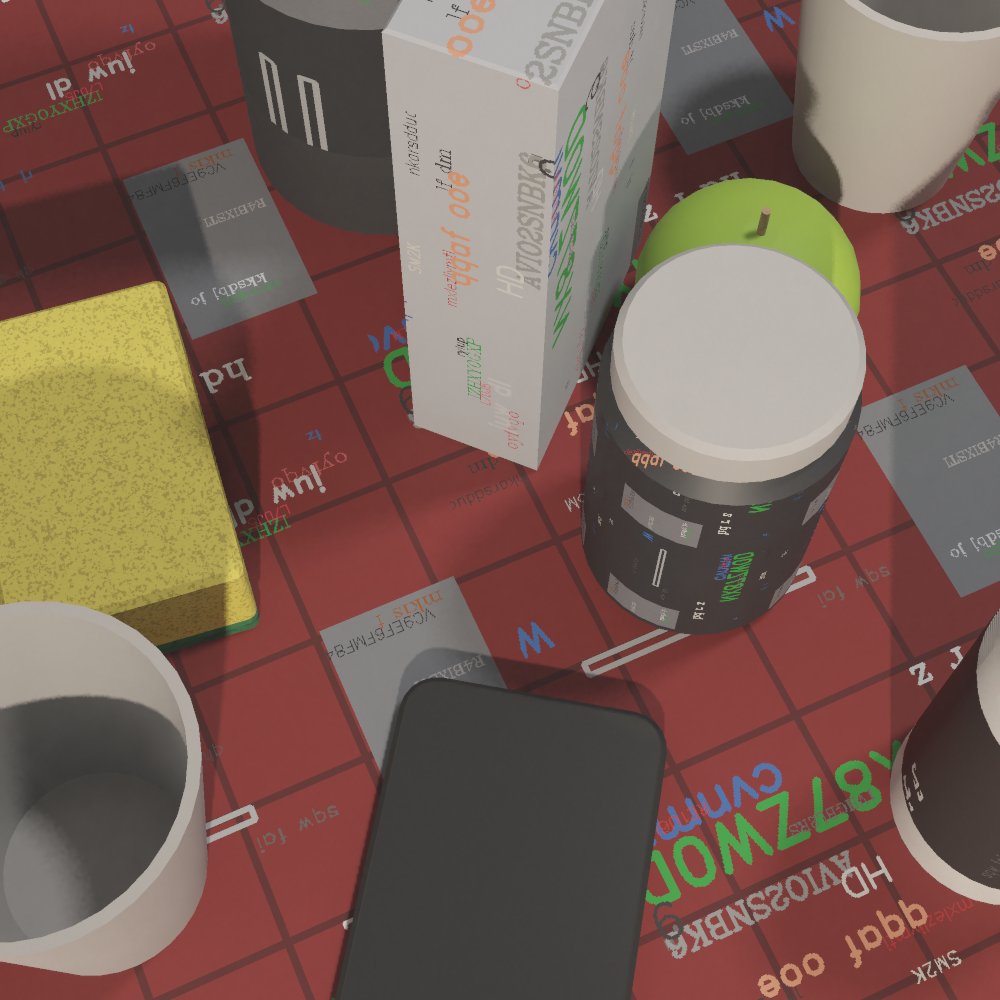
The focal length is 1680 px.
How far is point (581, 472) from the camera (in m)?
0.499
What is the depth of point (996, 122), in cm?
55.7
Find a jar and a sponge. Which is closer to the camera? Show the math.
Jar: pixel (718, 434), depth ≈ 38.1 cm
Sponge: pixel (115, 473), depth ≈ 45.5 cm
Comparison: 38.1 < 45.5
Closer to the camera: jar
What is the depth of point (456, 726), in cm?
45.6
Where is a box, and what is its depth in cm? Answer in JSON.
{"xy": [517, 198], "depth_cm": 38.2}
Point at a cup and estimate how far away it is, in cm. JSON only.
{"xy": [94, 793], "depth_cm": 45.2}
